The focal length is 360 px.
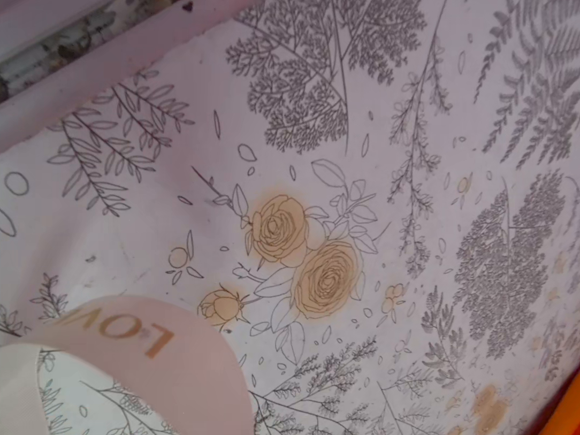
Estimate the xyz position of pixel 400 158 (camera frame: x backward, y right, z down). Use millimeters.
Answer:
(-181, 50, -24)

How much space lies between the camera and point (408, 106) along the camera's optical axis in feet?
0.571

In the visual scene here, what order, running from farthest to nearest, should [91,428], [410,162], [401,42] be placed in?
[410,162], [401,42], [91,428]

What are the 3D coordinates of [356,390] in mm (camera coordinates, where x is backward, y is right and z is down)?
(-218, 40, 100)

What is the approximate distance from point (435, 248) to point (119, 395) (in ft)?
0.591

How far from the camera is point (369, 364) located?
21.7 centimetres

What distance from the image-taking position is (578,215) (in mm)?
302

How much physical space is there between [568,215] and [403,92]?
7.96 inches

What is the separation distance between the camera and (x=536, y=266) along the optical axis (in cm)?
29.2

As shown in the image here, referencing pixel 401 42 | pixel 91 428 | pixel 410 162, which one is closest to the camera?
pixel 91 428

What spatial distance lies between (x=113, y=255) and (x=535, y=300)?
0.326 meters

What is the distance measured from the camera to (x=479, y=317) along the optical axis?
0.889 feet

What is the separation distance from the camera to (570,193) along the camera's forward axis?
28.3 centimetres

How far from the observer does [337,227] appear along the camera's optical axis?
0.171 metres

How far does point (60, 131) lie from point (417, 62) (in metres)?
0.143

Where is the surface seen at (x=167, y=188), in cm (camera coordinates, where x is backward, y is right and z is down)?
(-12.1, -4.3, -0.9)

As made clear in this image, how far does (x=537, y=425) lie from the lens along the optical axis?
0.428 metres

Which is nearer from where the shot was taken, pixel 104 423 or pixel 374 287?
pixel 104 423

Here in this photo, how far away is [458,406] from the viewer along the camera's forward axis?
0.301 metres

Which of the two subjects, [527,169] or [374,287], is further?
[527,169]

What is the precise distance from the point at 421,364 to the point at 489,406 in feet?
0.468

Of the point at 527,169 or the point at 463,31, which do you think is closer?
the point at 463,31

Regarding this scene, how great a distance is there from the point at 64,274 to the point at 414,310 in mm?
192
